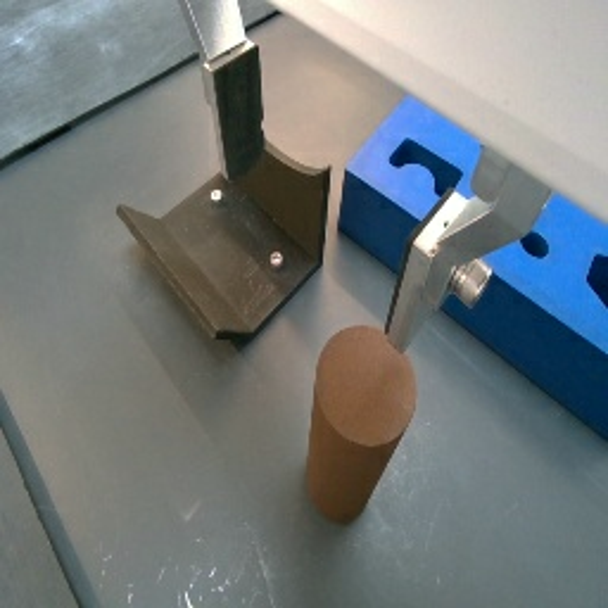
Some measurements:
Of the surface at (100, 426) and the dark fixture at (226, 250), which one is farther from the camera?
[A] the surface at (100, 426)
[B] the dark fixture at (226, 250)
B
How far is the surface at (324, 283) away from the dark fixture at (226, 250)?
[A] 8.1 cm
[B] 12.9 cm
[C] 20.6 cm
A
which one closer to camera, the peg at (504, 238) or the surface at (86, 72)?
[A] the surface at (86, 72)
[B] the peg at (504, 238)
B
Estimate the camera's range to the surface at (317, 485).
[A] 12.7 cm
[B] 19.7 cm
B
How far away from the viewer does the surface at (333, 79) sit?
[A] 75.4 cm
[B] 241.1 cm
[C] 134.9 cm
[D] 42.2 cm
D
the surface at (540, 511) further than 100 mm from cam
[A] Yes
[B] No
A
